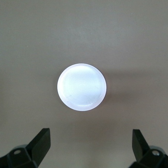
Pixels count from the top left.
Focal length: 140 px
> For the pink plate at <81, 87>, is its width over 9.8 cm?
yep
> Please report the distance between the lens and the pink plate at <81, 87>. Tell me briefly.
Depth: 54.3 cm.
